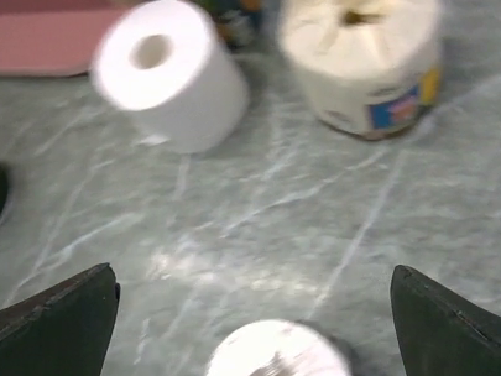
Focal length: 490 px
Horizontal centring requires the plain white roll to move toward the right.
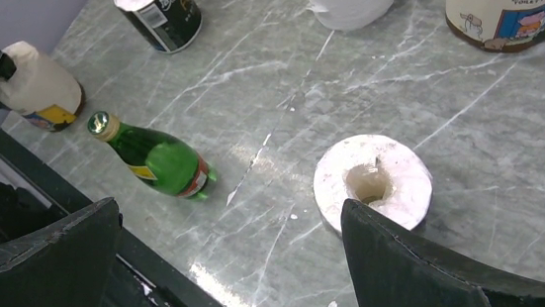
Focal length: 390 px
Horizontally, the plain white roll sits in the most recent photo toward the right.
